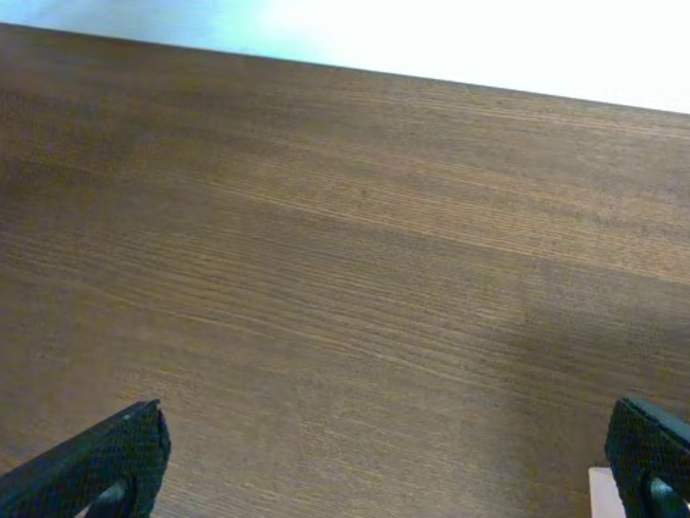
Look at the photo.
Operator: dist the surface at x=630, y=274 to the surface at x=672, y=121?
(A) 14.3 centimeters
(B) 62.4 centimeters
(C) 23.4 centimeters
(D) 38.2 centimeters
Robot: (A)
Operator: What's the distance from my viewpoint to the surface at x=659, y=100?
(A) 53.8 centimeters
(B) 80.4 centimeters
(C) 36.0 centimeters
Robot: (C)
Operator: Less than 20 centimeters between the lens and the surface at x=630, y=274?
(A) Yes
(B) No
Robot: (B)
